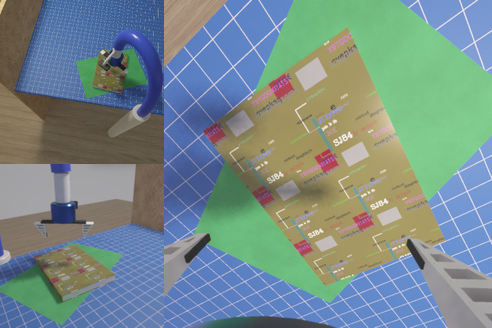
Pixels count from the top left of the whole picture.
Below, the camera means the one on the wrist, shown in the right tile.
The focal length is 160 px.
Tell me the distance from the camera to point x=360, y=68. Tell me briefly.
=> Somewhere near 0.135 m.
In this picture, how far from the camera is the book at x=328, y=164? Tell me briefly.
=> Its depth is about 0.163 m.
What is the depth value of point x=254, y=79? Tell me briefly.
=> About 0.160 m from the camera.
Point x=201, y=290 — depth? Tell me briefly.
=> 0.262 m.
Could you figure out which of point x=195, y=109 and point x=315, y=77 is farther away? Tell me briefly.
=> It would be point x=195, y=109.
What distance separates point x=290, y=66 from the camera? Tell me briefly.
=> 0.155 m, roughly.
Measure the straight-line distance from point x=254, y=79 to the book at x=328, y=164. Tell me briefly.
=> Around 0.115 m, point to point.
Less than 0.078 m between the lens and point x=284, y=142? Return a boolean.
=> false
